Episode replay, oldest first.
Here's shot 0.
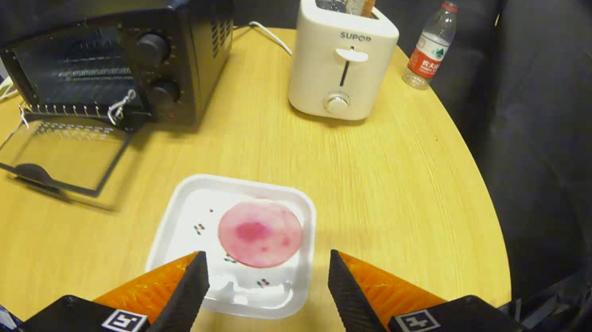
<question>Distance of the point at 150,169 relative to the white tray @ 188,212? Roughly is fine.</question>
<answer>The distance is about 9 cm.</answer>
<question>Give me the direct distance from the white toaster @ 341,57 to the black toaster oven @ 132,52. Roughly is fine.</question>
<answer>The distance is about 23 cm.</answer>
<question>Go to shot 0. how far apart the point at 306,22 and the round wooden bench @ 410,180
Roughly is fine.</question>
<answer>Somewhere around 27 cm.</answer>
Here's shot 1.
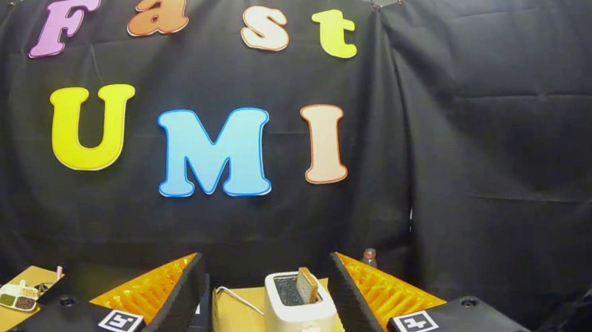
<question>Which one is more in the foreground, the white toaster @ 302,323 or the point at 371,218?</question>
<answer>It's the white toaster @ 302,323.</answer>
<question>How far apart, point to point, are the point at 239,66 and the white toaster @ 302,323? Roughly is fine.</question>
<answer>Just about 88 cm.</answer>
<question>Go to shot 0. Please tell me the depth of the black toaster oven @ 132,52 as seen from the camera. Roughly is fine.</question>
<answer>20 cm, roughly.</answer>
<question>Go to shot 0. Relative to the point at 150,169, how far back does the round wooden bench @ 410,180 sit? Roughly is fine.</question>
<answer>The round wooden bench @ 410,180 is 5 cm farther back.</answer>
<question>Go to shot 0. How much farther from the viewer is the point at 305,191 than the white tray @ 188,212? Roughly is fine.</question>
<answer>Close to 4 cm.</answer>
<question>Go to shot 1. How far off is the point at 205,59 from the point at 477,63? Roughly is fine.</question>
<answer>Somewhere around 97 cm.</answer>
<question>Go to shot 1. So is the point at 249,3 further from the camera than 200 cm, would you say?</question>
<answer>no</answer>
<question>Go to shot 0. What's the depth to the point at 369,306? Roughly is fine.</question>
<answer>Estimated at 9 cm.</answer>
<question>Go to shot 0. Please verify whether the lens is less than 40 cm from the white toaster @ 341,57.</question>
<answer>yes</answer>
